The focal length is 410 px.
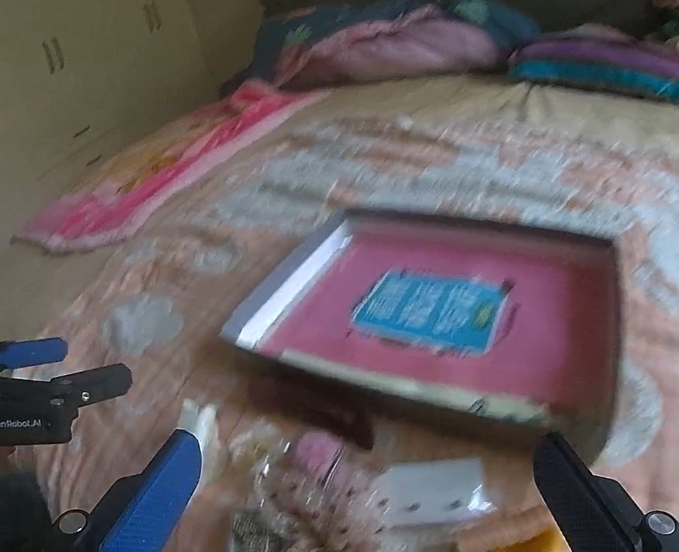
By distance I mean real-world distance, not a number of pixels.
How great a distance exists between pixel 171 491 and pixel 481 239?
379mm

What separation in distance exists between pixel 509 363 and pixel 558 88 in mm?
1035

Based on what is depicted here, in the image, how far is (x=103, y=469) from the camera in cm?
29.2

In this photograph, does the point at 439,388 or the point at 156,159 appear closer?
the point at 439,388

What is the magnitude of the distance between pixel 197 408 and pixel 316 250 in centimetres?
22.0

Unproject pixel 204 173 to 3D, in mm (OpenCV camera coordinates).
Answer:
(-293, -225, 836)

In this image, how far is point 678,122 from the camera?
0.685 m

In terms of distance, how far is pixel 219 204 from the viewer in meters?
0.665

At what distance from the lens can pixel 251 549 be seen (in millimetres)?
205

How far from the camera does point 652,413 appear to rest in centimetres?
21.3

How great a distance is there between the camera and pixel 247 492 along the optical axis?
254mm

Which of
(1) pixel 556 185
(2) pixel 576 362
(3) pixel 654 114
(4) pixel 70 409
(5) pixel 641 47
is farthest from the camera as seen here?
(5) pixel 641 47

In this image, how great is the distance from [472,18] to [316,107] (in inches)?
23.51

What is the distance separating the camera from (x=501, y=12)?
3.498 ft

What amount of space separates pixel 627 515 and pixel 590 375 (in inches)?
8.99

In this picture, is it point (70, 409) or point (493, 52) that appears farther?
point (493, 52)

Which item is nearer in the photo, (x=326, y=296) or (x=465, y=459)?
(x=465, y=459)

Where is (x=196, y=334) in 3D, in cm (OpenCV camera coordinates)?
(-14.7, 5.7, 39.8)

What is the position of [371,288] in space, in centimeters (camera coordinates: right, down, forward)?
(3.1, 1.2, 39.6)

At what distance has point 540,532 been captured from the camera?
17.2 centimetres

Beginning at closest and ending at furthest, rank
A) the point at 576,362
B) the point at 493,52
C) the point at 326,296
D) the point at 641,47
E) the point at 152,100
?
1. the point at 576,362
2. the point at 326,296
3. the point at 641,47
4. the point at 493,52
5. the point at 152,100

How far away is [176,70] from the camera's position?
2.464 metres

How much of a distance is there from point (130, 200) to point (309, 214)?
1.596ft
